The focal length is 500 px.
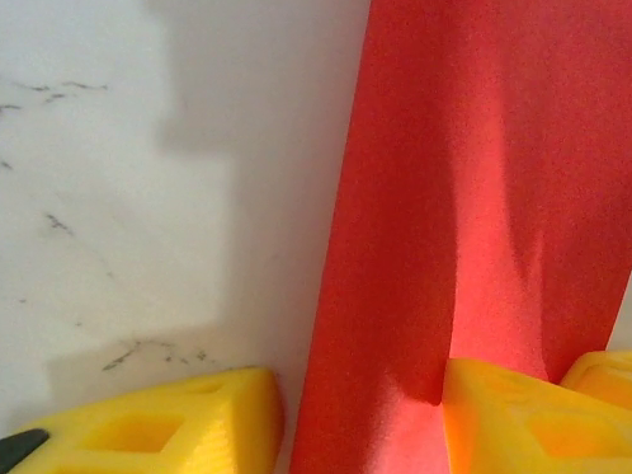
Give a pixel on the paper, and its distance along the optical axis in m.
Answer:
(514, 116), 0.090 m

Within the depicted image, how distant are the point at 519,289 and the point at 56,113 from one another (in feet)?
0.30

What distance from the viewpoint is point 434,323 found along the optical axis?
9.4 cm

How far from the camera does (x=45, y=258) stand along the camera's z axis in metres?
0.07

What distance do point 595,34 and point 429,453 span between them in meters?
0.09

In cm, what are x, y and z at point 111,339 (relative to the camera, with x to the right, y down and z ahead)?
(-3.1, 1.5, 7.7)

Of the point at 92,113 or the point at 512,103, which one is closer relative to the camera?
the point at 92,113

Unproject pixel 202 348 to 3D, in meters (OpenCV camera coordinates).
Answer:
(-0.019, 0.018, 0.083)

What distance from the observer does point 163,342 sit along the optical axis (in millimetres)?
80

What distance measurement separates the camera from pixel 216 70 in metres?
0.07

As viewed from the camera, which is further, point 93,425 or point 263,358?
point 263,358

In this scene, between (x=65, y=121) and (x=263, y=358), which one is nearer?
(x=65, y=121)

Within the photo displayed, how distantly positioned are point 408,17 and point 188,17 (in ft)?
0.11

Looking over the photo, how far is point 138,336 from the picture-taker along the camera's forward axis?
7.8 cm

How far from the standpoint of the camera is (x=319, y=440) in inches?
3.62

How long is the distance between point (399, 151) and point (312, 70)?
0.02 metres

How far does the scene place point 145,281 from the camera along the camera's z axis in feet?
0.25

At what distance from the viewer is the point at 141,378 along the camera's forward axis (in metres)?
0.08
